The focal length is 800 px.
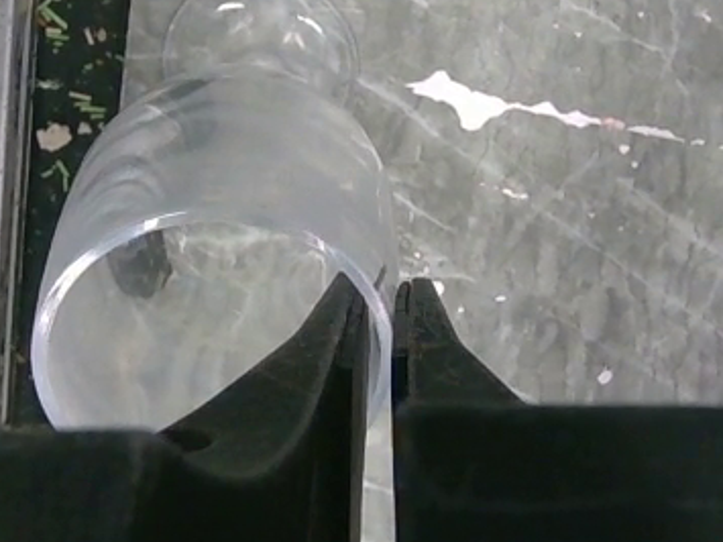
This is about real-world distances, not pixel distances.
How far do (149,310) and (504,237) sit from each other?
0.607 feet

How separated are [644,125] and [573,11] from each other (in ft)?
0.185

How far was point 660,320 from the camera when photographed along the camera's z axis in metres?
0.354

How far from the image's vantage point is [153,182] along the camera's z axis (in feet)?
0.489

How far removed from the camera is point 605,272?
1.114 ft

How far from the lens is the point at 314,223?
5.59 inches

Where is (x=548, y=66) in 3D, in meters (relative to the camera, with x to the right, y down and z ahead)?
(0.071, -0.078, 0.294)

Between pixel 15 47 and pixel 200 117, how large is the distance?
15.2 cm

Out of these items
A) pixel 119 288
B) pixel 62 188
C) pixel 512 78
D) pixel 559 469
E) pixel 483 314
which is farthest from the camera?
pixel 483 314

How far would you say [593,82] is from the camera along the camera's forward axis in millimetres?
298

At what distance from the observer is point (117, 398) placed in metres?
0.167

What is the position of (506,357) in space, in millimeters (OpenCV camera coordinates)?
(65, 38, 358)

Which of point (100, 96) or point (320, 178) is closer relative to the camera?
point (320, 178)

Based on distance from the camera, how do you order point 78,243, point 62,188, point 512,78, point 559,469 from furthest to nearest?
point 62,188
point 512,78
point 78,243
point 559,469

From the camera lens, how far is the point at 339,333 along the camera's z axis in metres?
0.110

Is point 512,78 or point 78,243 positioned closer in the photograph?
point 78,243

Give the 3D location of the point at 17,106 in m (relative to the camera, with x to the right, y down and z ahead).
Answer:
(-0.125, -0.060, 0.295)

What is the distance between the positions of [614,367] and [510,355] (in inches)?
1.99

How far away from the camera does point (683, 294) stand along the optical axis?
13.69 inches

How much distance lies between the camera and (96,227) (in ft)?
0.477

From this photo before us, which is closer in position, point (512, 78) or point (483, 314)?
point (512, 78)

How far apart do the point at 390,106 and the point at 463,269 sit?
7.8 cm

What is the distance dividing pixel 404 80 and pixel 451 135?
0.095ft
